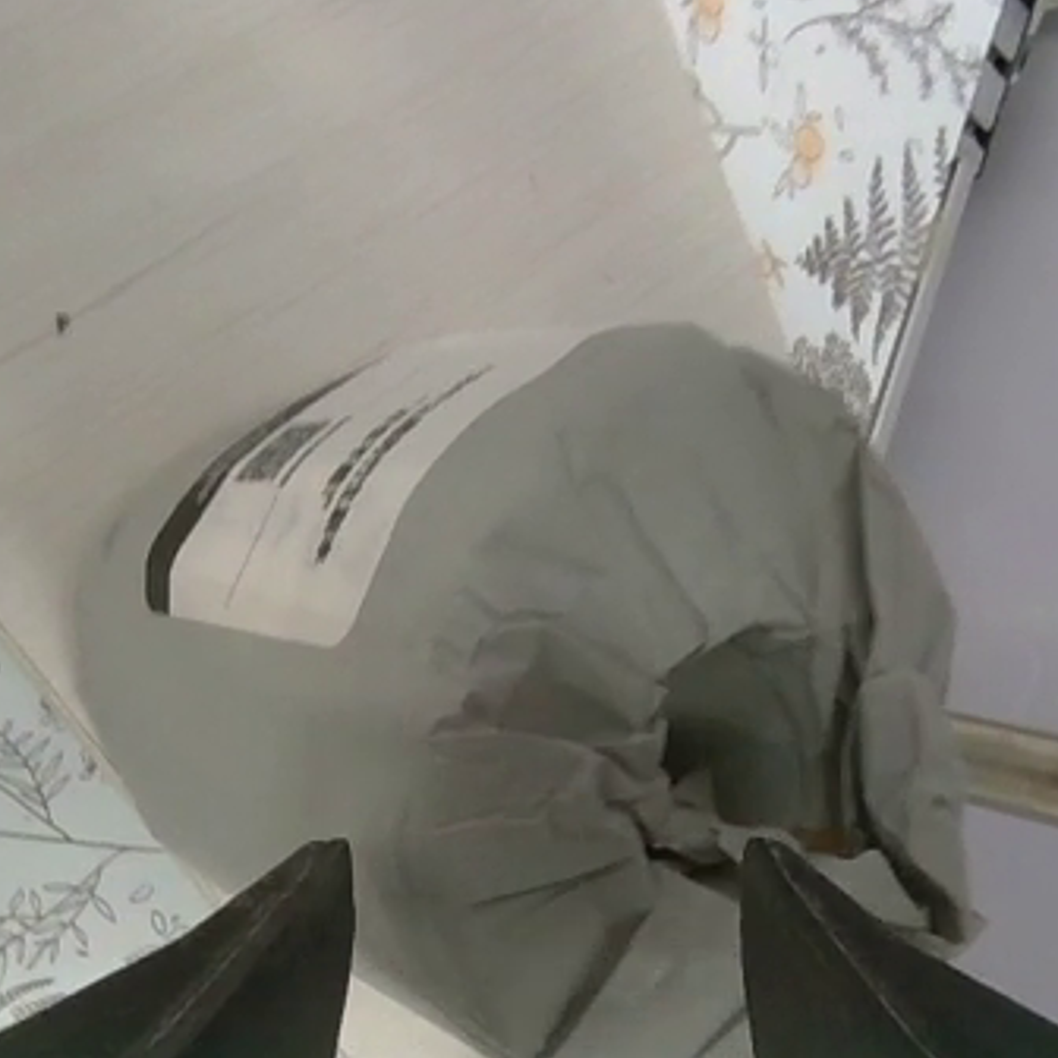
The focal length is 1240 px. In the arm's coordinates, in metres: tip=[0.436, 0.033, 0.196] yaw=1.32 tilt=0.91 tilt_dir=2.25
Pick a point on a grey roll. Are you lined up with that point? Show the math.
Grey roll: pixel (492, 662)
Where the gripper would land if lowered vertically: (530, 860)
Offset right in the image ≈ 0.000 m
Offset up in the image ≈ 0.024 m
Image right, in the arm's axes = (cos(yaw), sin(yaw)) = (cos(1.32), sin(1.32)) = (0.248, 0.969)
Image up, in the arm's axes = (-sin(yaw), cos(yaw)) = (-0.969, 0.248)
Move = offset right × image right + offset up × image up = 0.000 × (0.248, 0.969) + 0.024 × (-0.969, 0.248) = (-0.023, 0.006) m
New position = tip + move = (0.436, 0.033) + (-0.023, 0.006) = (0.413, 0.039) m
Distance to move = √((-0.023)² + 0.006²) = 0.024 m
Lined up (within 0.02 m)? 0.024 ≥ 0.02, so no
